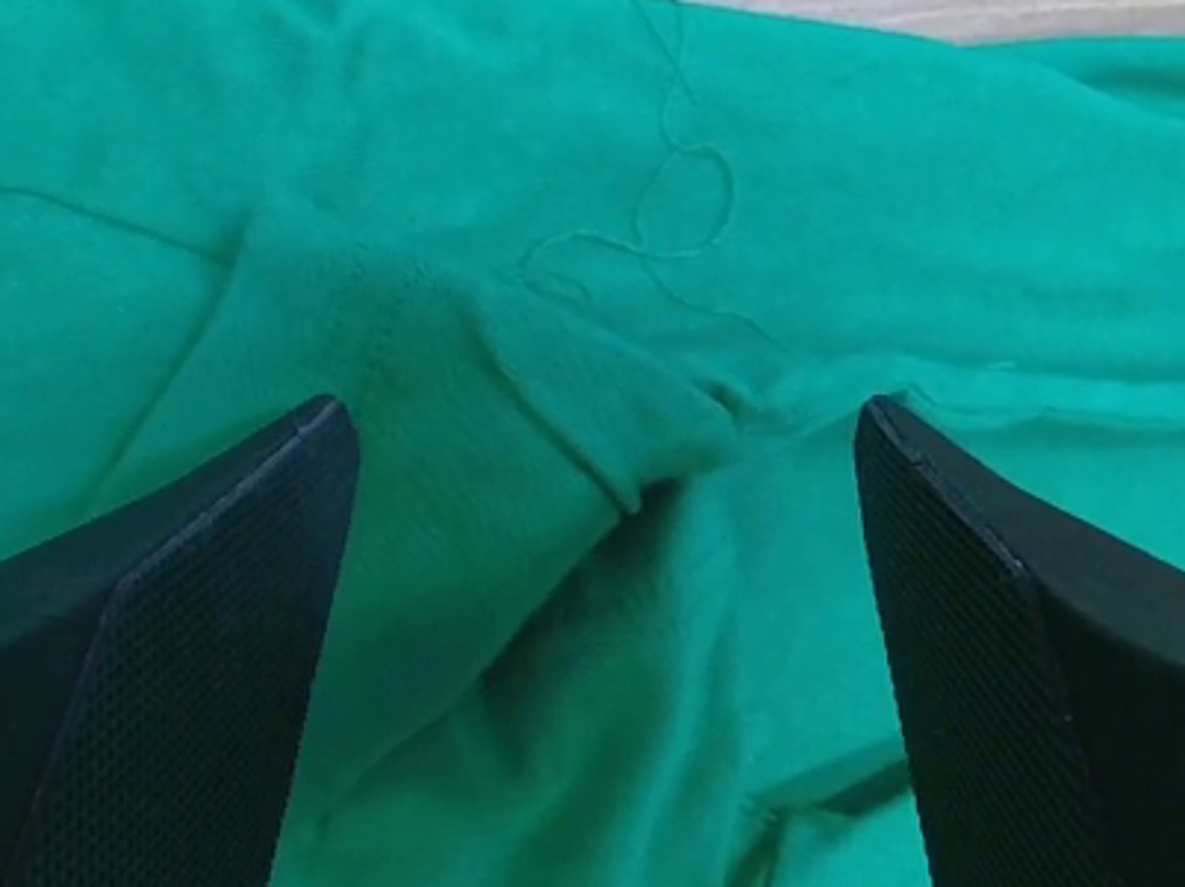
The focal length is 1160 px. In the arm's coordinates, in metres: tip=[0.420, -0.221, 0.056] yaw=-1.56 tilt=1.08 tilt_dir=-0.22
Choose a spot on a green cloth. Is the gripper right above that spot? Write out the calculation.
Green cloth: at (66, 198)
Where the gripper would land: (551, 429)
Gap right in the image: about -0.066 m
Gap up in the image: about 0.030 m
Image right, in the arm's axes = (cos(yaw), sin(yaw)) = (cos(-1.56), sin(-1.56)) = (0.011, -1.000)
Image up, in the arm's axes = (-sin(yaw), cos(yaw)) = (1.000, 0.011)
Move = gap right * image right + gap up * image up = -0.066 * (0.011, -1.000) + 0.030 * (1.000, 0.011) = (0.029, 0.066) m
New position = tip + move = (0.420, -0.221) + (0.029, 0.066) = (0.449, -0.155) m
Distance to move = sqrt(0.029^2 + 0.066^2) = 0.072 m
Lined up (within 0.02 m)? 0.072 >= 0.02, so no
